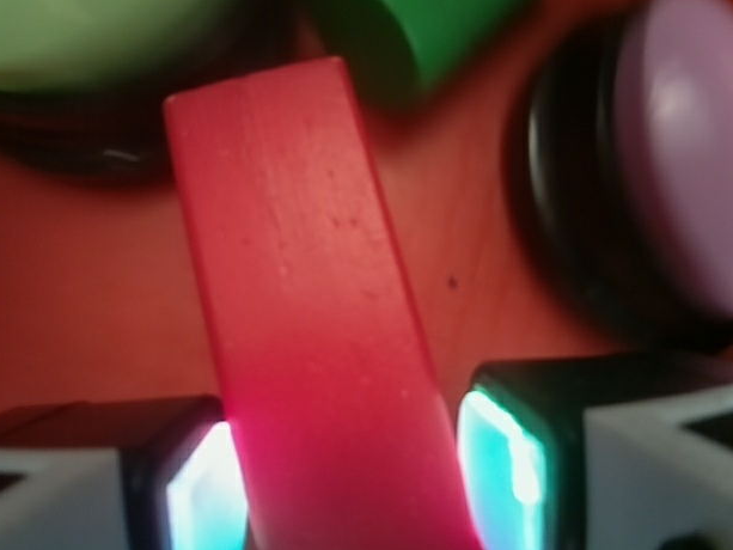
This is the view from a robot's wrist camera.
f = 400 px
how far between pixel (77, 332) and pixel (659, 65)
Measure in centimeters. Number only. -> 12.7
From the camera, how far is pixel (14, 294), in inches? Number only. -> 3.2
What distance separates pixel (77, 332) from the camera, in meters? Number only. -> 0.083
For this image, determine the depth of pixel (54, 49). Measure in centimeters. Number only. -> 6.3
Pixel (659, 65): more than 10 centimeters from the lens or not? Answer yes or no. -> No
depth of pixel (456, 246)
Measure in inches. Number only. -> 3.8
